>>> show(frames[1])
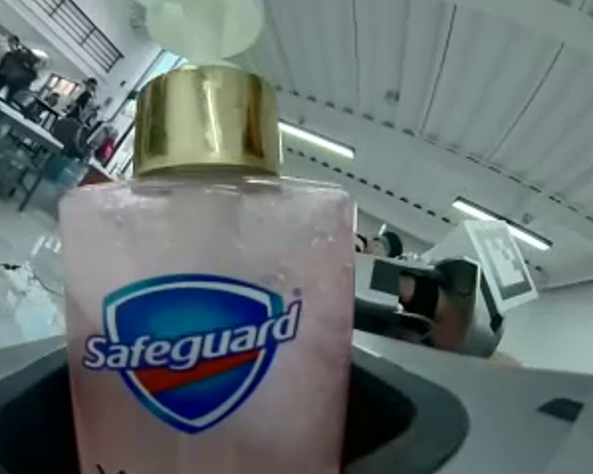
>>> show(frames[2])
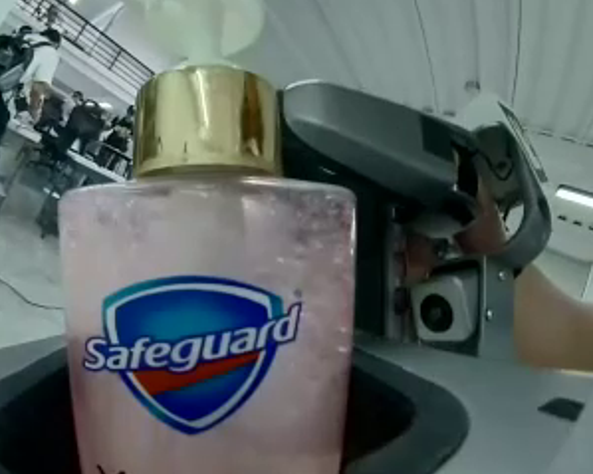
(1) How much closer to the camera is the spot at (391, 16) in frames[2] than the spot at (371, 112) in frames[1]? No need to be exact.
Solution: 1.2 m
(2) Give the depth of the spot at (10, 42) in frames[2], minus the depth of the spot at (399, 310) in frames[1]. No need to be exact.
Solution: 0.8 m
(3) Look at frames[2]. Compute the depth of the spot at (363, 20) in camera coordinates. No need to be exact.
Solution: 2.2 m
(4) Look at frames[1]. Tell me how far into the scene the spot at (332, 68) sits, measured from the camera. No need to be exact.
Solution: 2.8 m
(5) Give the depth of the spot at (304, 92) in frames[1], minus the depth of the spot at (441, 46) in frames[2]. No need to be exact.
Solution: 1.2 m
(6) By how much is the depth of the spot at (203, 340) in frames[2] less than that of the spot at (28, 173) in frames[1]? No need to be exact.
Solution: 2.1 m
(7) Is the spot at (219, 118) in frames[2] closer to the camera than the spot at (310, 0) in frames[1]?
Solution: yes
